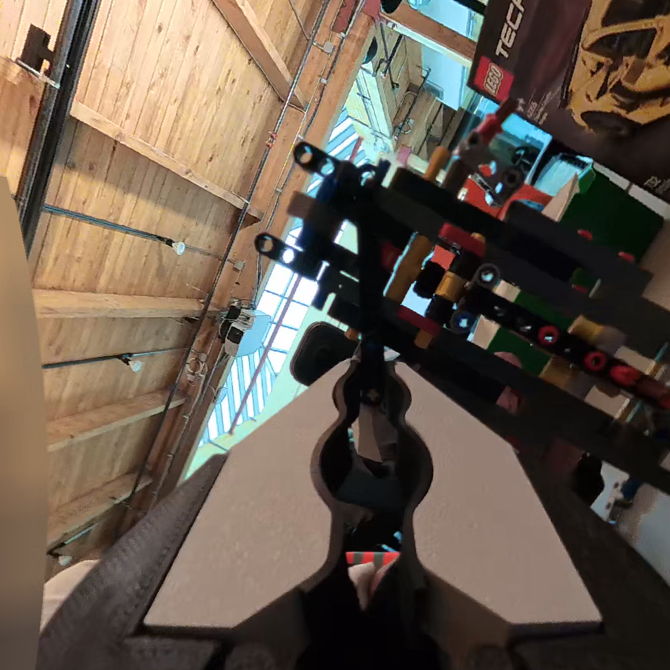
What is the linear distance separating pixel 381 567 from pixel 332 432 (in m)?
0.199

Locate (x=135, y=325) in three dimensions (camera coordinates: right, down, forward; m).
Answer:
(-1.920, -0.024, 4.765)

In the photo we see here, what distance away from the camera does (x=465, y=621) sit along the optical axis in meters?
0.059

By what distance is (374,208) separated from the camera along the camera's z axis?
15.9 cm

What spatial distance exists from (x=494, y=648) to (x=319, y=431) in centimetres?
5.6

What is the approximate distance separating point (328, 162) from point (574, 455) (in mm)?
136

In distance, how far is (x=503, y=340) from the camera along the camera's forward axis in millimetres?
505

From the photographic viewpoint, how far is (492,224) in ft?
0.510

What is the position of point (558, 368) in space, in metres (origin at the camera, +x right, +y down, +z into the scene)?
(0.075, 0.012, 0.148)

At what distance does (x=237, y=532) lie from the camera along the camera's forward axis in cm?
7.4

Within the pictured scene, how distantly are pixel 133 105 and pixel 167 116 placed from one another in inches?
14.43

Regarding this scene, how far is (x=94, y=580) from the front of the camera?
6.8cm

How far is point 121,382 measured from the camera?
493.5cm

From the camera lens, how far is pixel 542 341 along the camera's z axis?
14.2cm

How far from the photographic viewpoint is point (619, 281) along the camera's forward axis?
0.145 metres

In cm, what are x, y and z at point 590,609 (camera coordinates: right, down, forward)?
(3.6, 3.9, 5.6)
